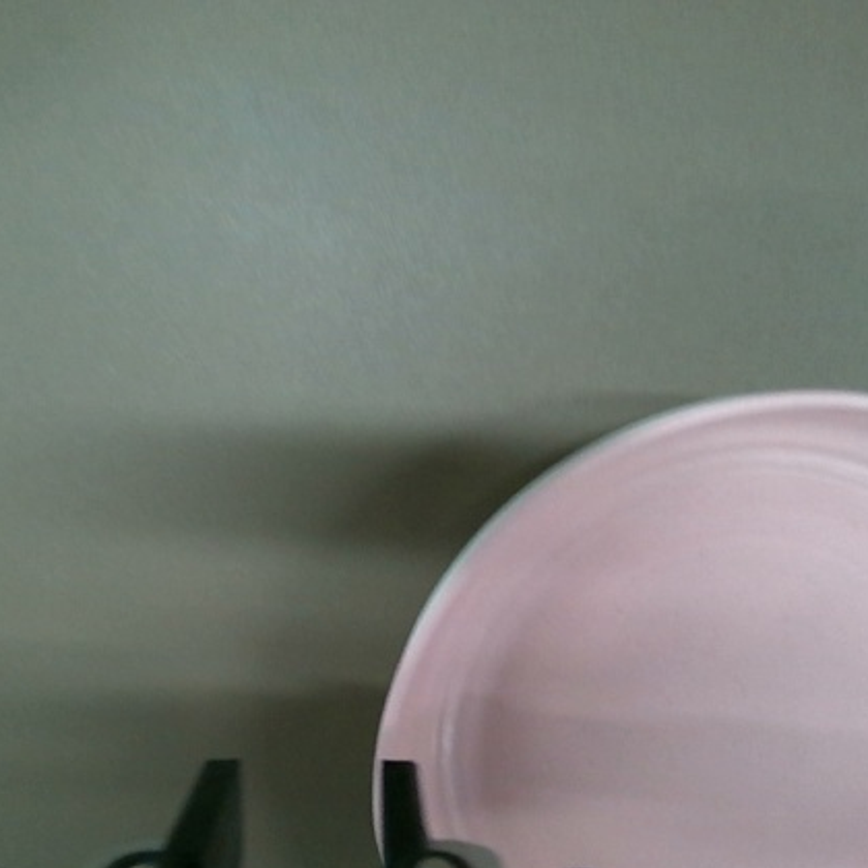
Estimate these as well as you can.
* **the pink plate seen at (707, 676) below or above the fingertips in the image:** above
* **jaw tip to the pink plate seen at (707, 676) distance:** 118 mm
